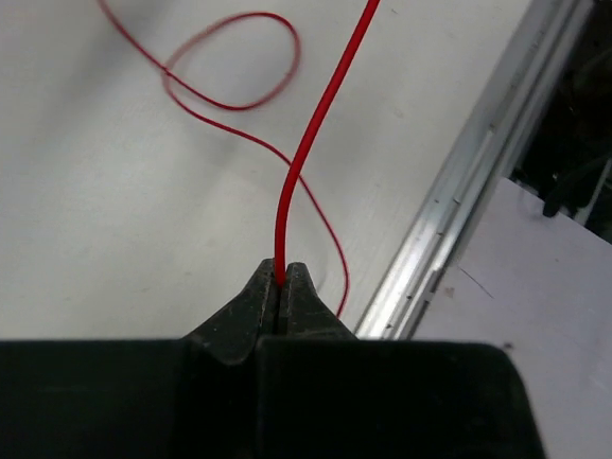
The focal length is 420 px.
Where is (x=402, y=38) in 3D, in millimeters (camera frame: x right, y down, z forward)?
(88, -174, 376)

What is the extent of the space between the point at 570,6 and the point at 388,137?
234 millimetres

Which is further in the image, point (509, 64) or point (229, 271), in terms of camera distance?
point (509, 64)

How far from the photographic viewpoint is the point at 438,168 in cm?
36.2

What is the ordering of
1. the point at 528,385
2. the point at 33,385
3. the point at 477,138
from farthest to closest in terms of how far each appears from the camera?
the point at 477,138, the point at 528,385, the point at 33,385

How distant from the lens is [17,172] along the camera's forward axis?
1.053 feet

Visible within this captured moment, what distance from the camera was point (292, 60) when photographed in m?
0.36

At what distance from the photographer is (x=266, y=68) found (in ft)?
1.17

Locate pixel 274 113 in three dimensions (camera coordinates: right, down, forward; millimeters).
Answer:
(-27, -98, 352)

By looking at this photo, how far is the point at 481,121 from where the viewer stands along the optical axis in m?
0.38

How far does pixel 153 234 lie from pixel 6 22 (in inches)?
8.55

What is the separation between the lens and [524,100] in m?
0.38

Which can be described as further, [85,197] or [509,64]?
[509,64]

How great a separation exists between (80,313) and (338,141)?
0.808 feet

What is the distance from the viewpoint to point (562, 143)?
1.227 ft

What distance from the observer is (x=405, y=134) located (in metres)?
0.36

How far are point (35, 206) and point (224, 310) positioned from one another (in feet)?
0.96
